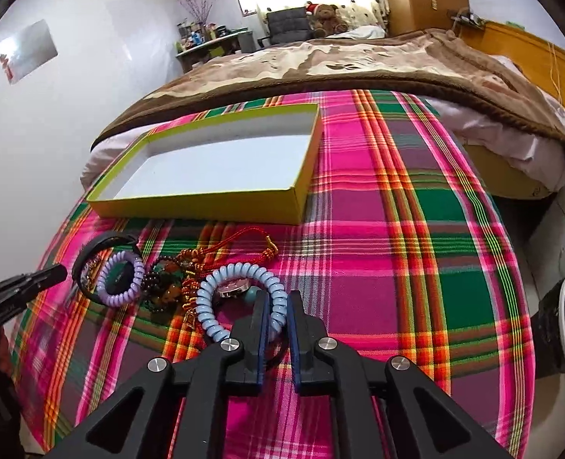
* **the yellow-green box near (x=201, y=206) → the brown blanket near (x=334, y=63) length:** 92.0 centimeters
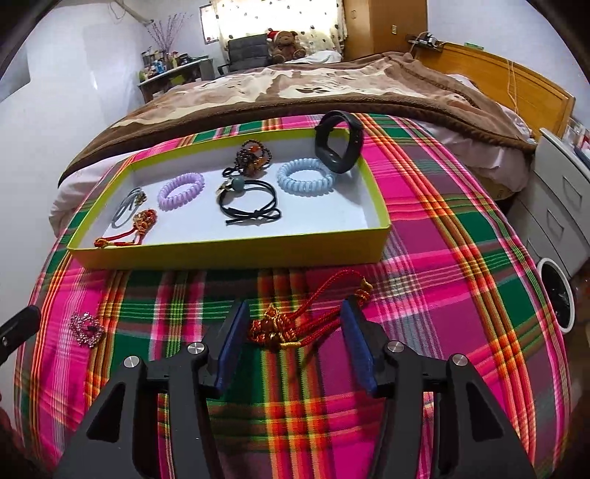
* **the black wristband near (x=337, y=142) → the yellow-green box near (x=236, y=251) length:** 16.1 centimeters
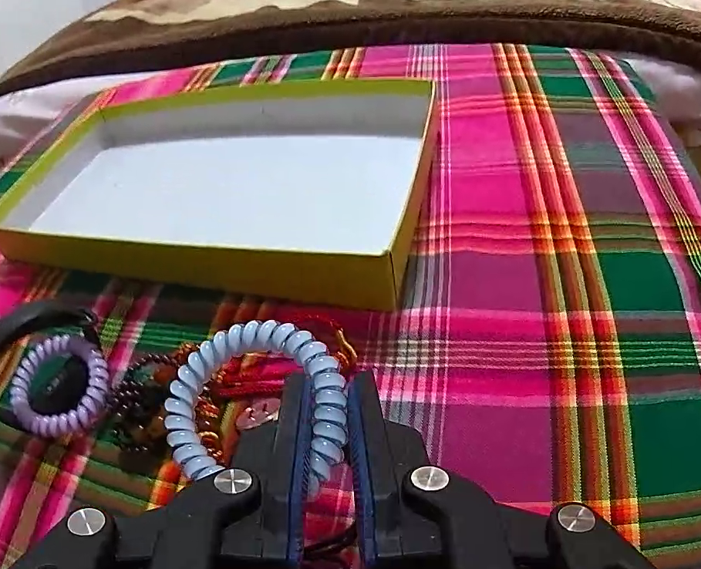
* **the plaid cloth near (x=558, y=291) → the spot at (x=163, y=10) length:** 93.6 centimeters
